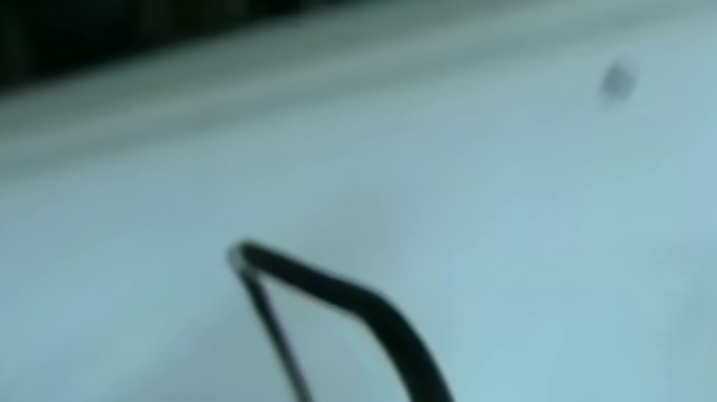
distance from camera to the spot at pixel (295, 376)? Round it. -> The distance from the camera to the spot at pixel (295, 376) comes out to 65 centimetres.
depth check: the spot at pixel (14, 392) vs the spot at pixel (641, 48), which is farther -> Of the pair the spot at pixel (14, 392) and the spot at pixel (641, 48), the one farther out is the spot at pixel (14, 392).
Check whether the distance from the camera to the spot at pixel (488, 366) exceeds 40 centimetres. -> yes
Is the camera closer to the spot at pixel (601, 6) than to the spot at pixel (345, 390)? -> yes
